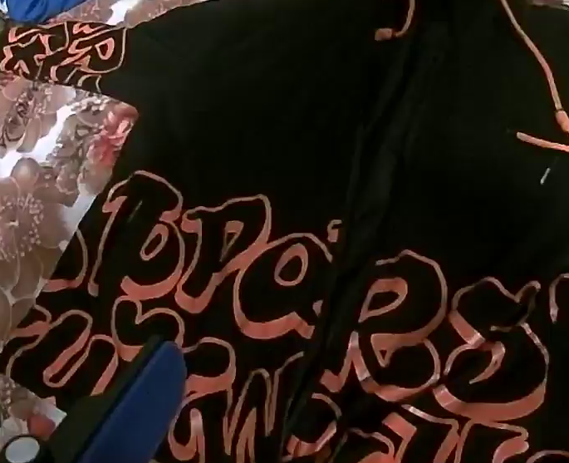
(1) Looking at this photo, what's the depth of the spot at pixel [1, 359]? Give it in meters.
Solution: 0.448 meters, roughly.
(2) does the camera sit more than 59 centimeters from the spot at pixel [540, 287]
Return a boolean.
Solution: false
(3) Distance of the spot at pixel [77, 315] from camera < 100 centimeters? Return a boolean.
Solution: true
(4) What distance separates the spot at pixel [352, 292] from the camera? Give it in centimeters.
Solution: 43.5 centimeters.
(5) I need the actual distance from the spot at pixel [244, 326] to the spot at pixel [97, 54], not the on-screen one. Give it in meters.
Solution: Around 0.527 meters, point to point.
